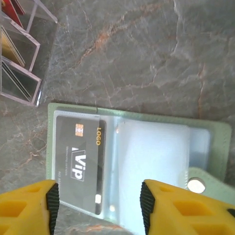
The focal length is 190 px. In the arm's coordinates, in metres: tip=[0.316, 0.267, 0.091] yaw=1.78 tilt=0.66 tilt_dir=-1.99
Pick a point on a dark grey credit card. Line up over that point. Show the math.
Dark grey credit card: pixel (80, 156)
Spot straight below the gripper: (141, 157)
Error right in the image: about -0.060 m
Error up in the image: about -0.010 m
Image right, in the arm's axes = (cos(yaw), sin(yaw)) = (cos(1.78), sin(1.78)) = (-0.208, 0.978)
Image up, in the arm's axes = (-sin(yaw), cos(yaw)) = (-0.978, -0.208)
Move = error right * image right + error up * image up = -0.060 * (-0.208, 0.978) + (-0.010) * (-0.978, -0.208) = (0.022, -0.057) m
New position = tip + move = (0.316, 0.267) + (0.022, -0.057) = (0.338, 0.210) m
Distance to move = sqrt(0.022^2 + (-0.057)^2) = 0.061 m
Lined up already (within 0.02 m)? 0.061 >= 0.02, so no
